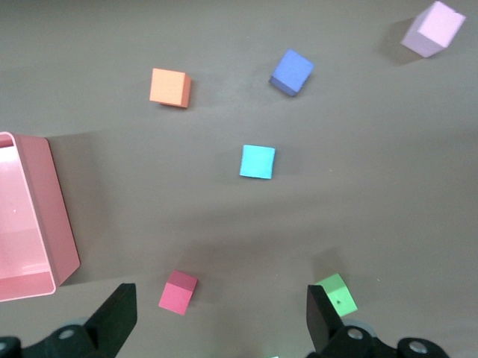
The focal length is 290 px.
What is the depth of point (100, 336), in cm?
11.4
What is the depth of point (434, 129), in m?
0.60
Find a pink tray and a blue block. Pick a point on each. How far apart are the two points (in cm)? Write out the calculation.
Pink tray: pixel (28, 177), depth ≈ 53.3 cm
Blue block: pixel (294, 68), depth ≈ 53.0 cm
Difference in the image plane ≈ 53.2 cm
Depth difference = 53.3 - 53.0 = 0.3 cm
Distance = √(difference in the image plane² + depth difference²) = √(53.2² + 0.3²) = 53.2 cm
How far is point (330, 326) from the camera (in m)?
0.11
